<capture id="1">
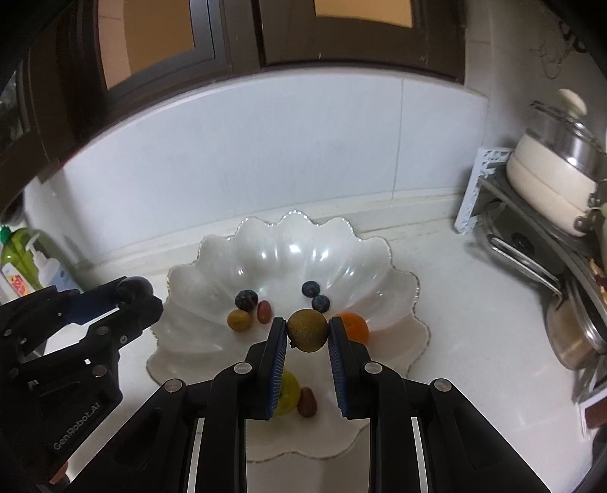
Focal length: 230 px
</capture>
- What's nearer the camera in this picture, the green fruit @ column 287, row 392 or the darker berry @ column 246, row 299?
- The green fruit.
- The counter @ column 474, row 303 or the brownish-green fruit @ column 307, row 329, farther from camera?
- The counter is the more distant one.
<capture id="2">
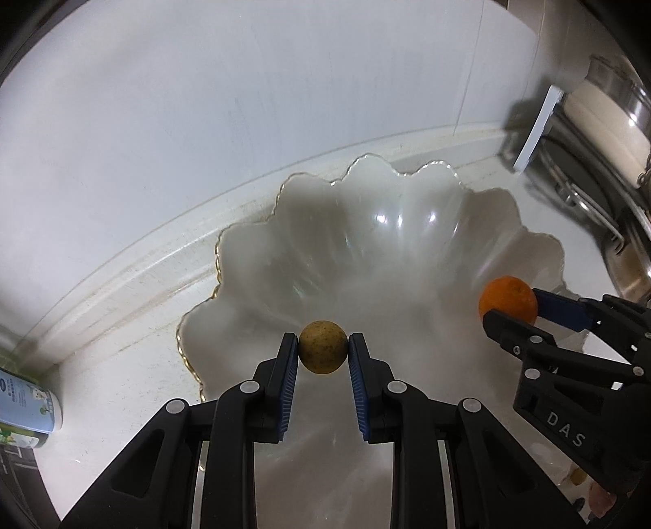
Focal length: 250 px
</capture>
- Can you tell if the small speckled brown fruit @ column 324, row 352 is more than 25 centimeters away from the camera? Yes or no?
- No.
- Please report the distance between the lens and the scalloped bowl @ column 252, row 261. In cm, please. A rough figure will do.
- Close to 16 centimeters.
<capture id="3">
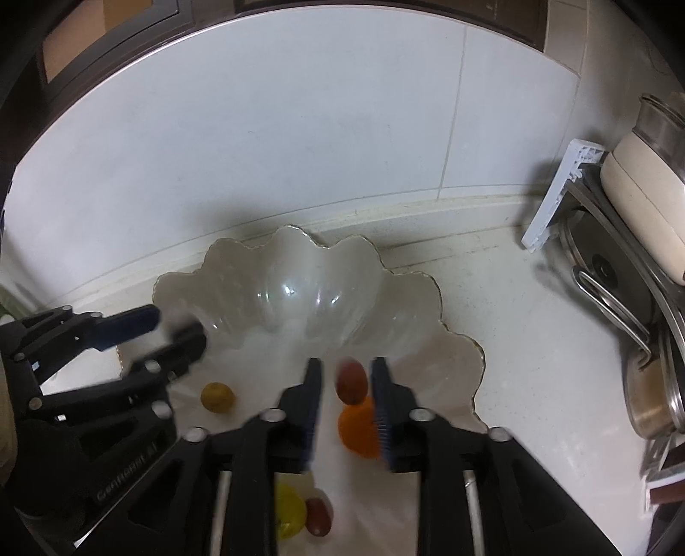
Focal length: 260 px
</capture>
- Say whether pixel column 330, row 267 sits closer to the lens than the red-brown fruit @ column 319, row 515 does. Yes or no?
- No.
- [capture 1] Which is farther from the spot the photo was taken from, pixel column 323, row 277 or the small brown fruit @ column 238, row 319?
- Pixel column 323, row 277, it's more distant.
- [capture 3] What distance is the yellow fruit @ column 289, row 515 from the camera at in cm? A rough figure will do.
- 12 centimeters or so.
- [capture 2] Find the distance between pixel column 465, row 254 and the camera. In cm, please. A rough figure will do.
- That's 19 centimeters.
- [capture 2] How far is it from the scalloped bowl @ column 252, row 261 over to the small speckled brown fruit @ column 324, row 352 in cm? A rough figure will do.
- About 8 centimeters, straight-line.
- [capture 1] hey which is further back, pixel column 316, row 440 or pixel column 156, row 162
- Pixel column 156, row 162 is the more distant one.
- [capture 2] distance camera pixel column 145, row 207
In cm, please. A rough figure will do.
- It's 14 centimeters away.
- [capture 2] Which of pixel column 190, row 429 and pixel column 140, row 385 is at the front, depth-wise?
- It looks like pixel column 190, row 429 is nearer.
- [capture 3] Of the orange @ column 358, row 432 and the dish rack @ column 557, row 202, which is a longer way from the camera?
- My answer is the dish rack.
